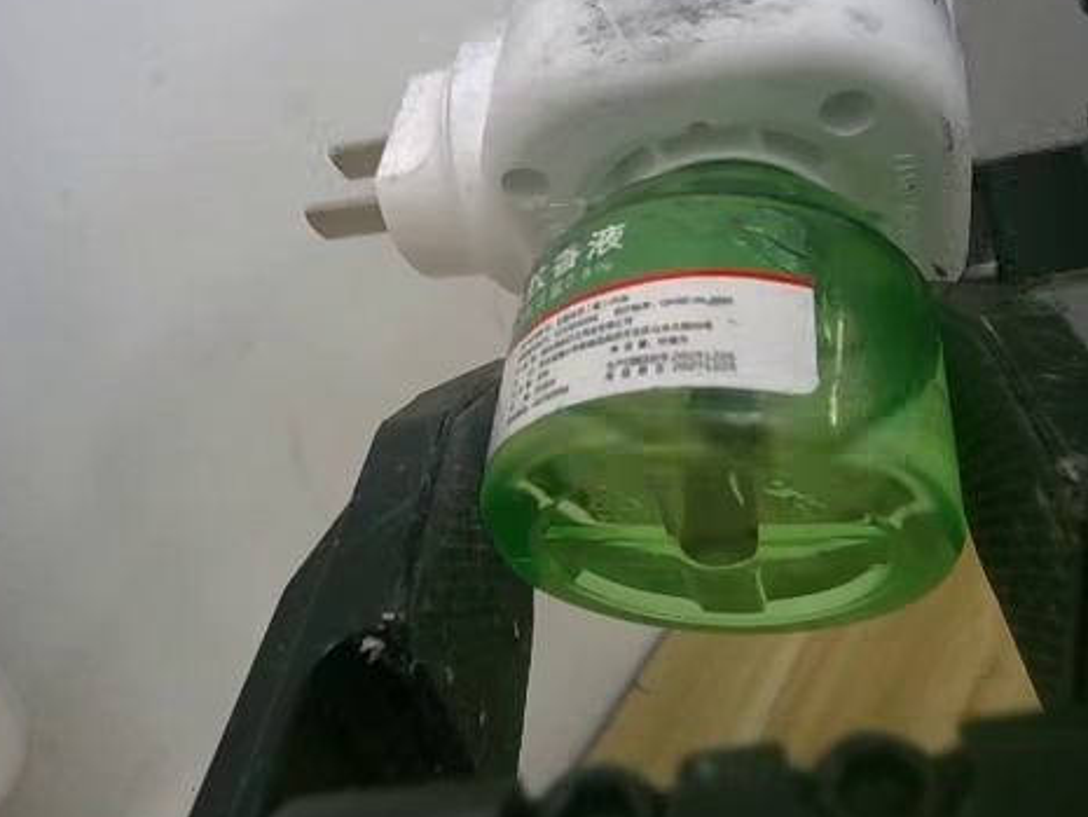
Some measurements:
Q1. Do you know how wide the small green bottle is? (Unit: millimeters) Format: JSON
A1. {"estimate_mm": 36}

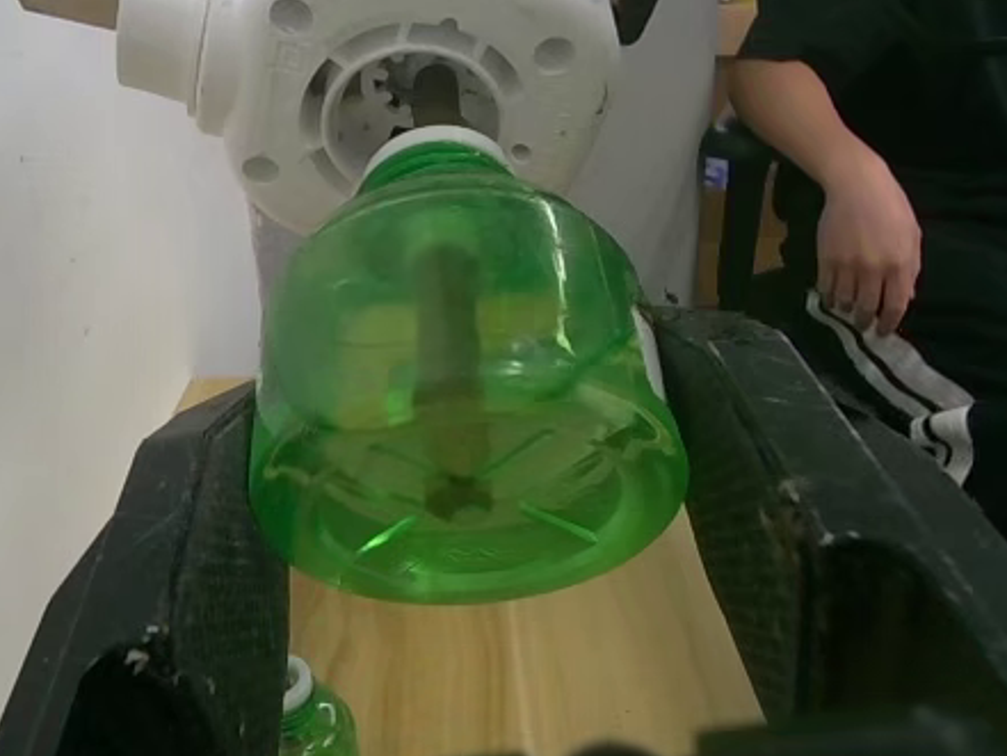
Q2. Do you know how wide the green bottle at (466,441) is? (Unit: millimeters) Format: JSON
A2. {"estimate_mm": 37}

